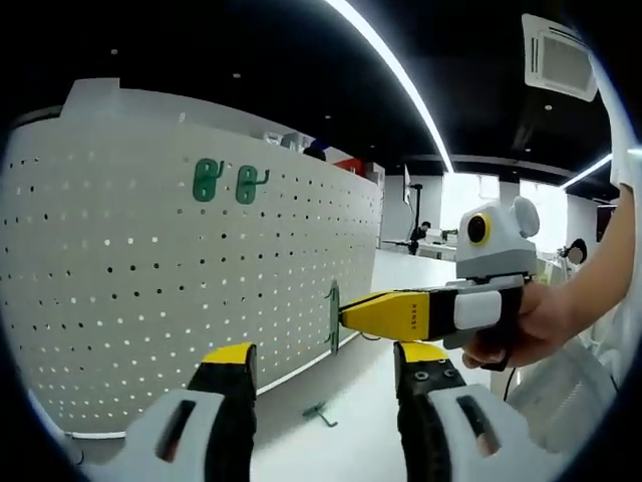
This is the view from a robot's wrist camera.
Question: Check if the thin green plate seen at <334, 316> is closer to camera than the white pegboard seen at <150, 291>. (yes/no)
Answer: yes

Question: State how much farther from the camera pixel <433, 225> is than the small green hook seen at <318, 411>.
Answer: approximately 470.2 centimetres

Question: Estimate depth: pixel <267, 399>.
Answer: approximately 26.6 centimetres

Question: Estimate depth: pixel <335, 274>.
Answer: approximately 38.8 centimetres

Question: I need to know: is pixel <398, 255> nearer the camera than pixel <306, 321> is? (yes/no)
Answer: no

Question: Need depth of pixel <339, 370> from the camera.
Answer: approximately 36.3 centimetres

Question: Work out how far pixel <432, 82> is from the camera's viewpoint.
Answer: approximately 192.0 centimetres

